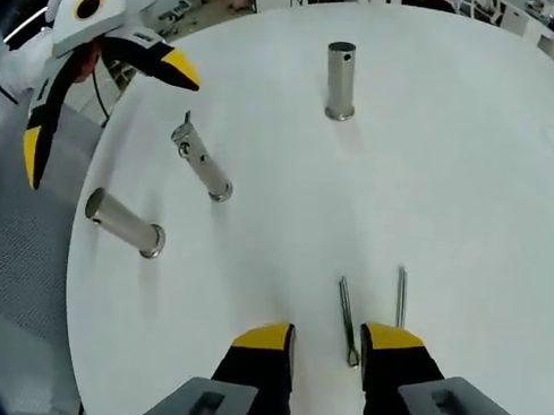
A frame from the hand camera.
Find which of the point at (261, 278) and the point at (207, 46) lies farther from the camera.
Answer: The point at (207, 46)
Find which of the point at (205, 357) and the point at (333, 156) lies farther from the camera.
Answer: The point at (333, 156)
Find which of the point at (213, 259) and the point at (266, 309) lies farther from the camera.
Answer: The point at (213, 259)
